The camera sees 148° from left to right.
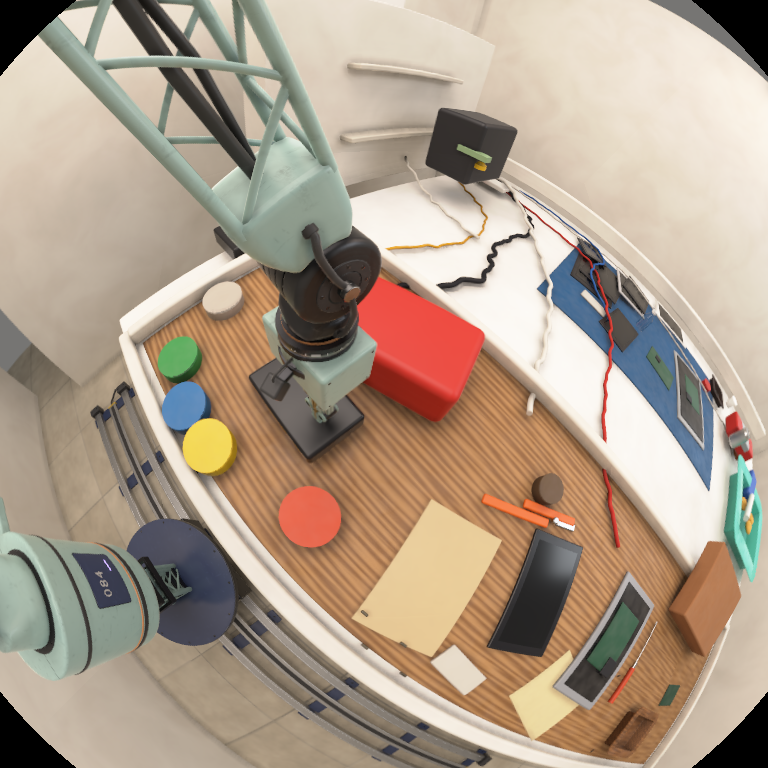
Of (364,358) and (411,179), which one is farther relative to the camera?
(411,179)

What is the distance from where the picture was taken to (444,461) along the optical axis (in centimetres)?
58.4

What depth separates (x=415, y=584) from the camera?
0.457m

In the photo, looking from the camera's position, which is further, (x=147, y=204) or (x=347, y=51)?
(x=147, y=204)

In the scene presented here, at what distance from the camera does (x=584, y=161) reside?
1.344 meters

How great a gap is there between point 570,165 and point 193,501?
2694mm

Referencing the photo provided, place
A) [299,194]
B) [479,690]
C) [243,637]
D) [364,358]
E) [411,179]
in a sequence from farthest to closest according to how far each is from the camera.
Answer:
[411,179] → [243,637] → [479,690] → [364,358] → [299,194]

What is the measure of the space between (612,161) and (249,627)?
10.877ft

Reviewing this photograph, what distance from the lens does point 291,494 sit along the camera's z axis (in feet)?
1.574

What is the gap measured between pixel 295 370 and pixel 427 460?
0.363 metres

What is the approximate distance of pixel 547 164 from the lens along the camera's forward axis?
1.568 m

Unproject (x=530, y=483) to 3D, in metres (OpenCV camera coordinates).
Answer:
(0.328, 0.223, 0.583)

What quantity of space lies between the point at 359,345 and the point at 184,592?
3.309 ft

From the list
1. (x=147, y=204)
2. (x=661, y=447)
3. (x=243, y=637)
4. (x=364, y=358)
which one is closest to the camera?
(x=364, y=358)

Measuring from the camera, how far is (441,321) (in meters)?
0.585

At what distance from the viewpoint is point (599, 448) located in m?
0.600

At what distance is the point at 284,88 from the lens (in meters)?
0.078

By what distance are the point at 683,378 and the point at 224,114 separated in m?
1.643

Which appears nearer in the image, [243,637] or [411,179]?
[243,637]

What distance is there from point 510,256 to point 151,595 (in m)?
1.534

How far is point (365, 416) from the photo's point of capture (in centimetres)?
60.6

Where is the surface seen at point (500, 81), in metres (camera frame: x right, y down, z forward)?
(0.885, -2.299, 1.276)

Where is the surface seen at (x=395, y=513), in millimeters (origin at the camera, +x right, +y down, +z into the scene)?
(22, 244, 522)
